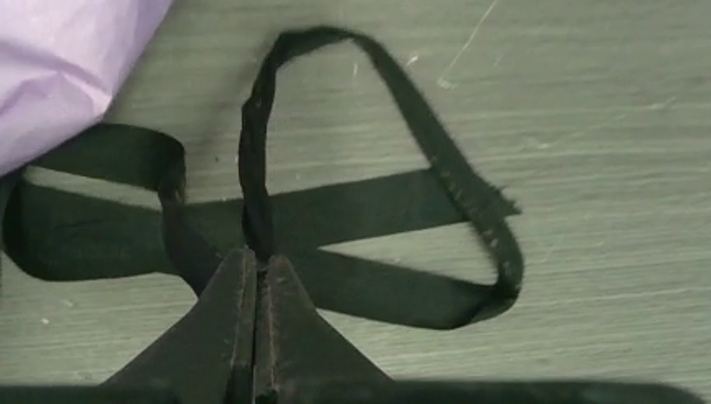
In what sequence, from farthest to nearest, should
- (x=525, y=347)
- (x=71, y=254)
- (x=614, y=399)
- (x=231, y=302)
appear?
(x=525, y=347) → (x=71, y=254) → (x=231, y=302) → (x=614, y=399)

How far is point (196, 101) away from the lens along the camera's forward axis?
288mm

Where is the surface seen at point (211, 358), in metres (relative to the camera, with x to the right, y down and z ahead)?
(-0.018, 0.019, 0.087)

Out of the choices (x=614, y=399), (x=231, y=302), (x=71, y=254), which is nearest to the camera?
(x=614, y=399)

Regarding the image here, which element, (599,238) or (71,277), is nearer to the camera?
(71,277)

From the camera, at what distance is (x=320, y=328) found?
0.101 meters

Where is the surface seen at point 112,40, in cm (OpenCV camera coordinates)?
(-8.4, -5.6, 23.8)

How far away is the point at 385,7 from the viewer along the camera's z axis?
306mm

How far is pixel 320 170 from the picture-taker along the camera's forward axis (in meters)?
0.301

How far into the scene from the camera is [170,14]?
0.285 meters

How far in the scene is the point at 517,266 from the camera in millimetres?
321

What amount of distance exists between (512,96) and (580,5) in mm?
52

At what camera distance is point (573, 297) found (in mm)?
328

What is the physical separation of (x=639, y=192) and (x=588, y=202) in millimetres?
25

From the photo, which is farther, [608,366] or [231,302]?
[608,366]

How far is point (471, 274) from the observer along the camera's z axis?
0.317 meters

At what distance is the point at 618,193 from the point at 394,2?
13.1 centimetres

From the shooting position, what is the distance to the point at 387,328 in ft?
1.012

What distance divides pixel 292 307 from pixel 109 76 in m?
0.164

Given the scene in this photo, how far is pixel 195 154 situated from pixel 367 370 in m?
0.215

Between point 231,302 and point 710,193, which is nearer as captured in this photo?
point 231,302

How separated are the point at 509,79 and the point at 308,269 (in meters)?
0.121

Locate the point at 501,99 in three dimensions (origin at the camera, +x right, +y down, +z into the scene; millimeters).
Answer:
(62, -45, 319)
